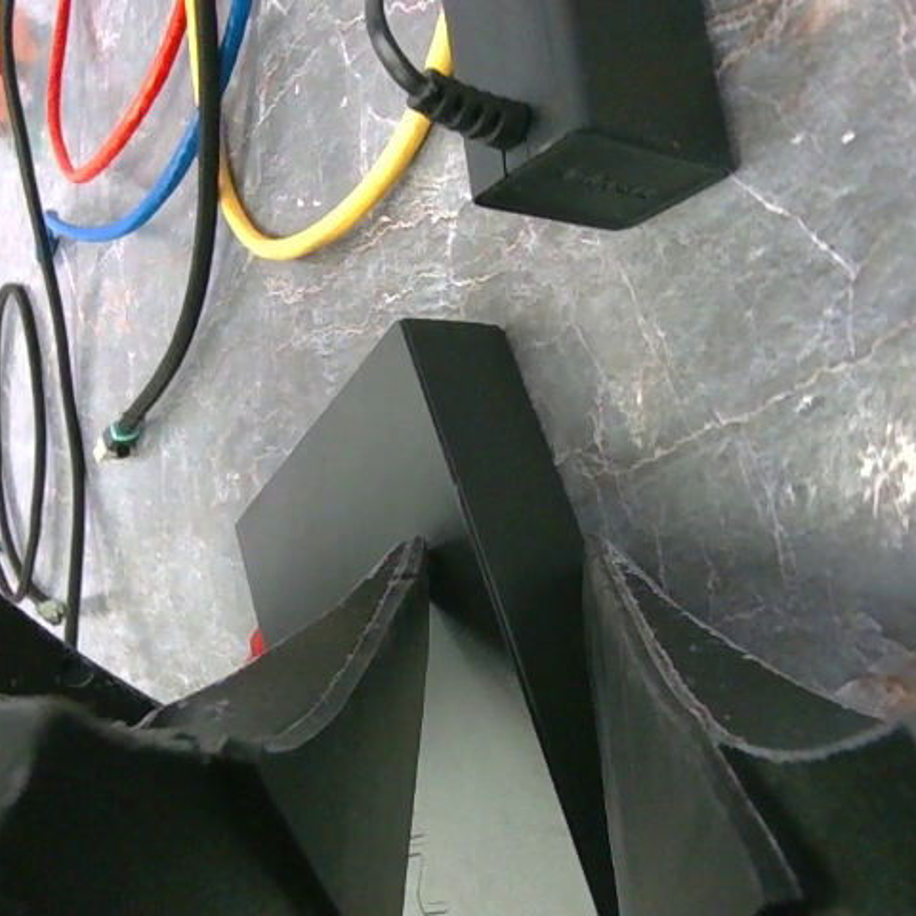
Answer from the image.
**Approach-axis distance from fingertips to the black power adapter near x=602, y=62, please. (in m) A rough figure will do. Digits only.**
0.03

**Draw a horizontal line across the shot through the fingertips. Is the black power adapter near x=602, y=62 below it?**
no

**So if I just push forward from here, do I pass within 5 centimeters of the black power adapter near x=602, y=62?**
no

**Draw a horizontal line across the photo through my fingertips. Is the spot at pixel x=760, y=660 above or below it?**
below

